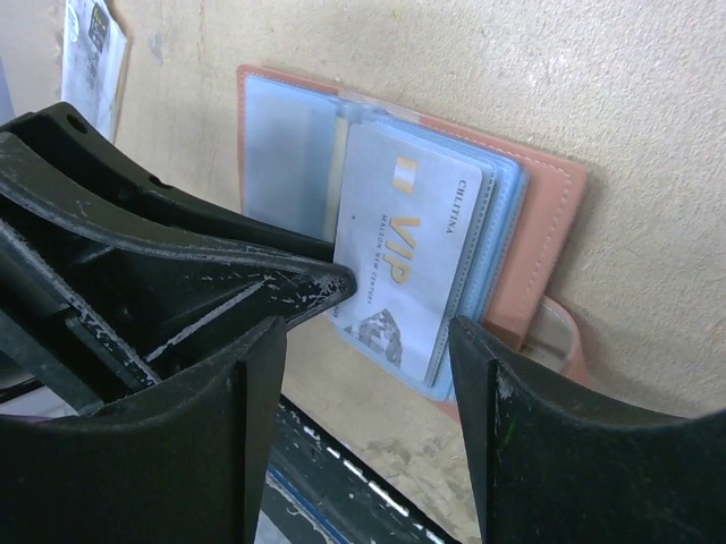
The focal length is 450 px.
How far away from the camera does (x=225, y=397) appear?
0.087 meters

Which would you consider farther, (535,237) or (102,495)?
(535,237)

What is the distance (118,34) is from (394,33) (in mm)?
210

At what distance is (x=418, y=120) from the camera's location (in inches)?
6.06

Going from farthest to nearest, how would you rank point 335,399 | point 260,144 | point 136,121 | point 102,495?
point 136,121 > point 335,399 > point 260,144 > point 102,495

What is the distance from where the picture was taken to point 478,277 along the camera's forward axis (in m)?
0.143

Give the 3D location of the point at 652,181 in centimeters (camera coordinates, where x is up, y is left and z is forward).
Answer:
(2.5, -7.4, 11.6)

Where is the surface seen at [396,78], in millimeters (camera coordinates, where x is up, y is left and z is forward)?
(71, -9, 158)

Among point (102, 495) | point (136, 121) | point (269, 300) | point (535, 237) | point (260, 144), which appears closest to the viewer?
point (102, 495)

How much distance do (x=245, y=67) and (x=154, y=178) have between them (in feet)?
0.240

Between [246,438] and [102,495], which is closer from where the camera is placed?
[102,495]

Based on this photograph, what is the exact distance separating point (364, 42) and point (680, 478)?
0.162 meters

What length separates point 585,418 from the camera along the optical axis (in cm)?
6.5

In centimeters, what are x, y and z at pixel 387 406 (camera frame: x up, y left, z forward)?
(-6.1, -0.8, 21.3)

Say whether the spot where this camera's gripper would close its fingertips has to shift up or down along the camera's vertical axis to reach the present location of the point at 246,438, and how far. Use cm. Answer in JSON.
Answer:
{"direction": "down", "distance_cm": 2.1}

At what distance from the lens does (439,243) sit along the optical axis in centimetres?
14.6

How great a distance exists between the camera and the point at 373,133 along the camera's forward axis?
0.151m

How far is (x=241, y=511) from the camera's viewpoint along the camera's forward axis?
97mm

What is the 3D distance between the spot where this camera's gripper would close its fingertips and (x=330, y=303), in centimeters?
2.9

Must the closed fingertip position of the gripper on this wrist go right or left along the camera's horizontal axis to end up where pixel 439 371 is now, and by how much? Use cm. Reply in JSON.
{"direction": "right", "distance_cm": 2.7}

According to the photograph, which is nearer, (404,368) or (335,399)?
(404,368)

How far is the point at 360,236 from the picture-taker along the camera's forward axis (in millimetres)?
168

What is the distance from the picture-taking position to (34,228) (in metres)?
0.125

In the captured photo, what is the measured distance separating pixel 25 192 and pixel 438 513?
8.11 inches

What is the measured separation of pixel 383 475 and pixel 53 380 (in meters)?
0.157

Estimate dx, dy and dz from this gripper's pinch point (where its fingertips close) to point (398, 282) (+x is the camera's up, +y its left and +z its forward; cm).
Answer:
(1.4, -1.1, 1.3)

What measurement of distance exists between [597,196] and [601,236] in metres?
0.012
